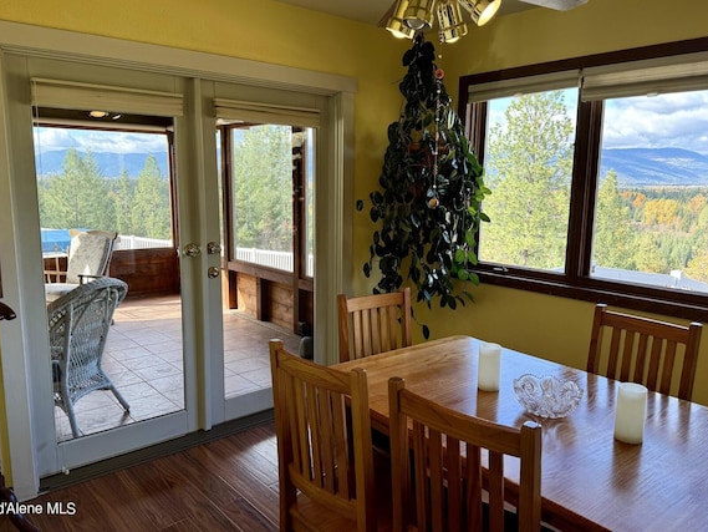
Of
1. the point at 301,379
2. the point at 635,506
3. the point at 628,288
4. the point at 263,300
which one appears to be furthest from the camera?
the point at 263,300

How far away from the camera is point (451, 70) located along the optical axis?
351 cm

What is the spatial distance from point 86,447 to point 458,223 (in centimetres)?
240

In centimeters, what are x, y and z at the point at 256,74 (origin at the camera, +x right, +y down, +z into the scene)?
(-53, -105, 287)

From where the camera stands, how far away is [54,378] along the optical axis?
2.56 m

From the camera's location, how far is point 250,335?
10.8 ft

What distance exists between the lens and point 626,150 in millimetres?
2801

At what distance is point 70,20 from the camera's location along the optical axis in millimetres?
2292

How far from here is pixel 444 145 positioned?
3137 mm

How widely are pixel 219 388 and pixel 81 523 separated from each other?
3.33ft

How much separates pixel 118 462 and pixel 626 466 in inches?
93.9

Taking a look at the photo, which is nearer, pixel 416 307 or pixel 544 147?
pixel 544 147

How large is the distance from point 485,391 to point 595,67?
6.43 ft

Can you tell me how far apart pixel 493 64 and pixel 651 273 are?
61.1 inches

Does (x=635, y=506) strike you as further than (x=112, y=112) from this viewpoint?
No

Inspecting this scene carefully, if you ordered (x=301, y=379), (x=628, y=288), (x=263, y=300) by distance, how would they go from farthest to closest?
(x=263, y=300) > (x=628, y=288) > (x=301, y=379)

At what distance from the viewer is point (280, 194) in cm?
334

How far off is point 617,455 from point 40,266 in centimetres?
246

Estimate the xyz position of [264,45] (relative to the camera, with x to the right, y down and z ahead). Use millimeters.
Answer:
(-493, -1212, 2888)

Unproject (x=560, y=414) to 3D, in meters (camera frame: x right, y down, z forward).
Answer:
(0.64, 0.46, 1.63)

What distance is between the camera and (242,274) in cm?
324

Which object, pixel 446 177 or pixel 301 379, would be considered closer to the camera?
pixel 301 379

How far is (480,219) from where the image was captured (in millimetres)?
3308
